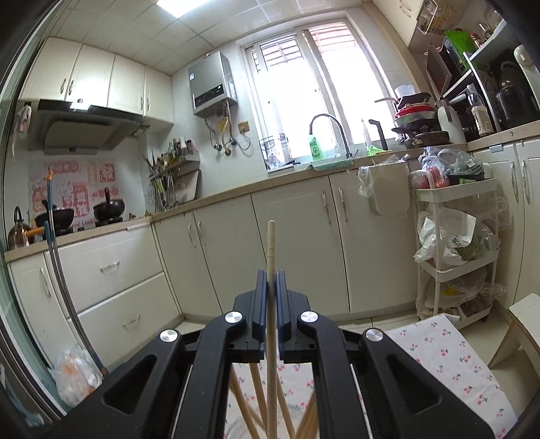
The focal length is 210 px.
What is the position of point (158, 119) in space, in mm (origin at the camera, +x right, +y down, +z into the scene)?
(-1019, -965, 1499)

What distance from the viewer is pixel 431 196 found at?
524mm

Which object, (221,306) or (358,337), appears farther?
(221,306)

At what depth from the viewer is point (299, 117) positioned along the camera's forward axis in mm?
1475

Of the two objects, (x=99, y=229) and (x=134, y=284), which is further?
(x=134, y=284)

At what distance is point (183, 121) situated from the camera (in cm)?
164.0

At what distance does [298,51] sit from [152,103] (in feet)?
4.577

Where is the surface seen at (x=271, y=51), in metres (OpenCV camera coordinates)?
(0.004, -1.629, 1.432)

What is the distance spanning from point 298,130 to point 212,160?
0.735 metres

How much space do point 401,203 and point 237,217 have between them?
2.446 ft

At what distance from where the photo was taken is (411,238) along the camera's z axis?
0.734 m

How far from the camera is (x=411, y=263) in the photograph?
752 millimetres

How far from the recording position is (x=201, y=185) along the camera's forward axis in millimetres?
1674

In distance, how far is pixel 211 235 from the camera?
42.97 inches

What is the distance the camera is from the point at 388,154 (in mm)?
733

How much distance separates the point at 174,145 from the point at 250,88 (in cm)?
82.1

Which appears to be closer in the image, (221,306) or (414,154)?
(414,154)

